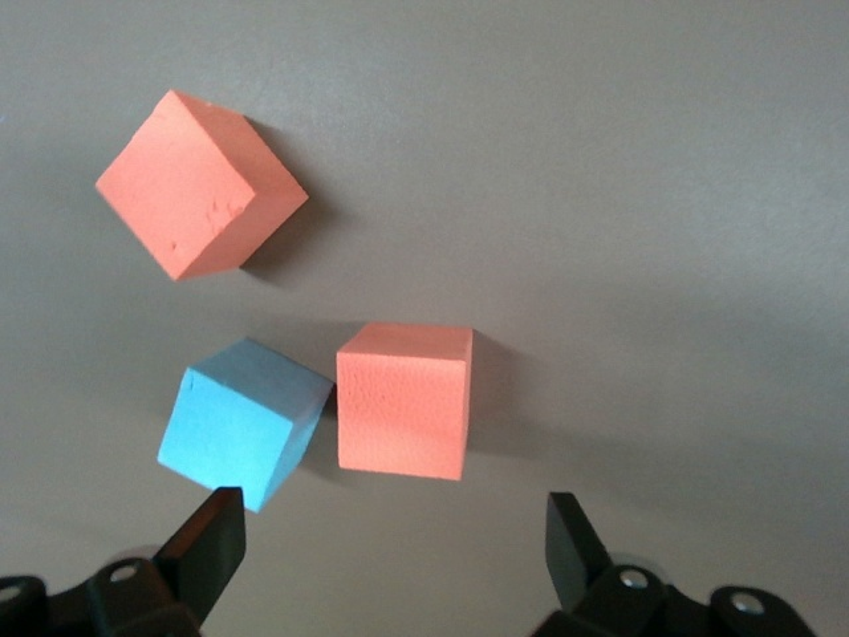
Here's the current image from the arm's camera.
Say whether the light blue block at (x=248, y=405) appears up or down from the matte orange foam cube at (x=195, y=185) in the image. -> down
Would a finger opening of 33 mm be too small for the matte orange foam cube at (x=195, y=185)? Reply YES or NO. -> YES
